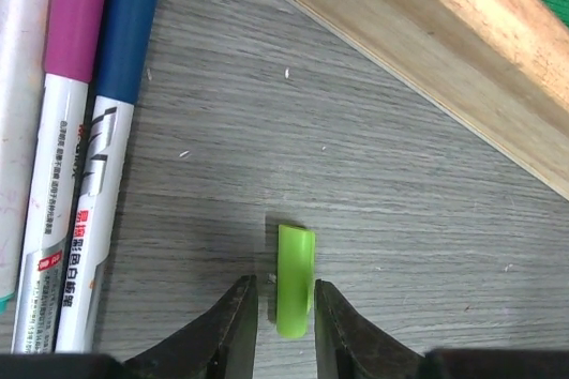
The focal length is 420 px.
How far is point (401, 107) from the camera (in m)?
0.154
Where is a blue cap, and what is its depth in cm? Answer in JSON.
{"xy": [129, 34], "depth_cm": 10.9}
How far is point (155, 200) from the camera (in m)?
0.132
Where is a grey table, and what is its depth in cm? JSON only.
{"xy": [407, 227], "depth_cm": 16.9}
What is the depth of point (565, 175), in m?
0.166
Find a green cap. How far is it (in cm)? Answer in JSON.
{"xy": [295, 264], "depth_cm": 14.6}
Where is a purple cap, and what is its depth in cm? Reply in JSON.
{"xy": [75, 24], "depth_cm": 10.3}
